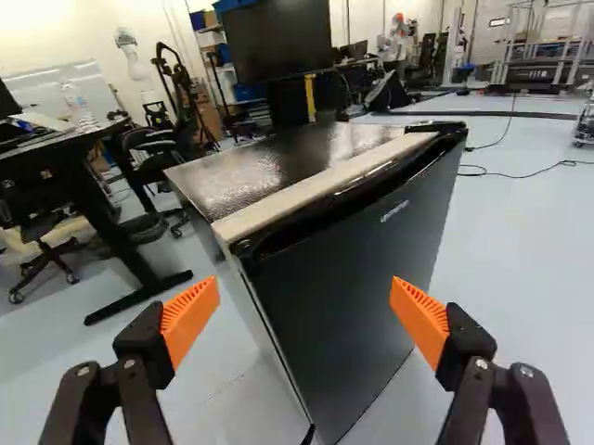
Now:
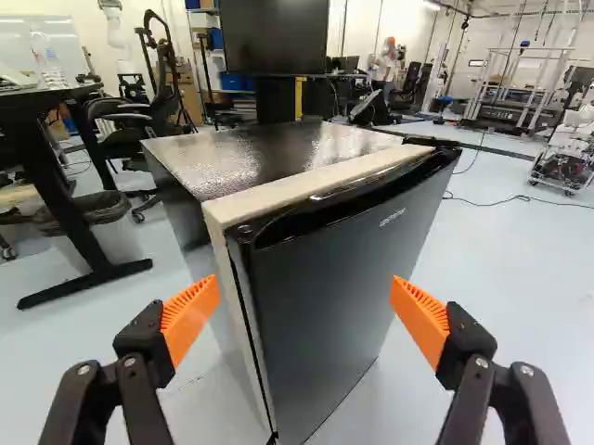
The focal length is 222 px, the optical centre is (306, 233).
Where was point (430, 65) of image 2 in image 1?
[445, 34]
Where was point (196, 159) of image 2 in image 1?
[208, 182]
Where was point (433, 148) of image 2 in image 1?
[436, 134]
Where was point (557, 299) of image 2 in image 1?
out of view
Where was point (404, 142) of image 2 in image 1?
[406, 131]
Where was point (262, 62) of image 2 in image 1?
[269, 68]
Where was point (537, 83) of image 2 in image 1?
[571, 33]
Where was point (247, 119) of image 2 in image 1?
[262, 125]
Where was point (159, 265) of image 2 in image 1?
[198, 275]
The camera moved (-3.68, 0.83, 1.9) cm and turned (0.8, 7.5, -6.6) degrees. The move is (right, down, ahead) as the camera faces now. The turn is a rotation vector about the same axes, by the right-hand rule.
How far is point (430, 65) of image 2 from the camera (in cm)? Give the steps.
In image 1: (445, 34)
Lens distortion: too large to triangulate
Depth ≈ 781.0 cm
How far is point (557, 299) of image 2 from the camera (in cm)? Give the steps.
In image 1: out of view, so can't triangulate
Depth ≈ 115.8 cm
